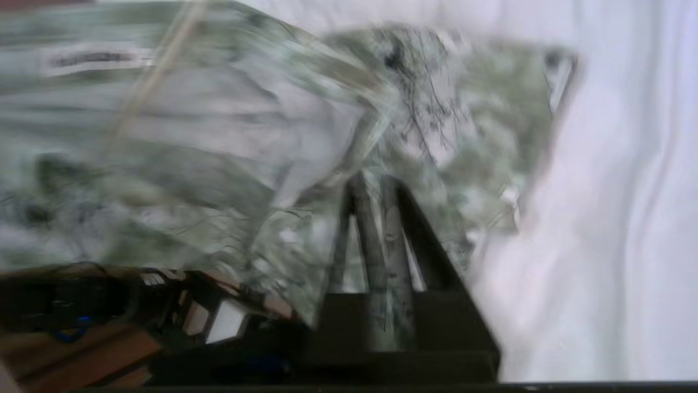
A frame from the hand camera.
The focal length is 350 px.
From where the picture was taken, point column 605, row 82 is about 27.6 cm away.
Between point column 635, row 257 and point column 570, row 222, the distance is 5.4 cm.
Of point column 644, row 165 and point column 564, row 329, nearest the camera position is point column 644, row 165.
